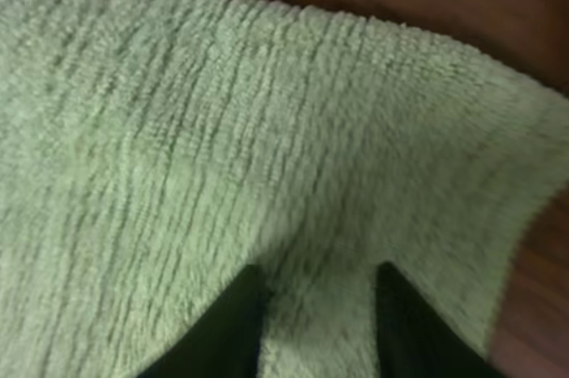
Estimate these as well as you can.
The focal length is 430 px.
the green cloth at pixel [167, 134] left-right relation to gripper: Left
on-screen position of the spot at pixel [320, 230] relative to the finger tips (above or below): Above
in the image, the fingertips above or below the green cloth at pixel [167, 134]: Below
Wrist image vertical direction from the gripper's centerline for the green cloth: Up
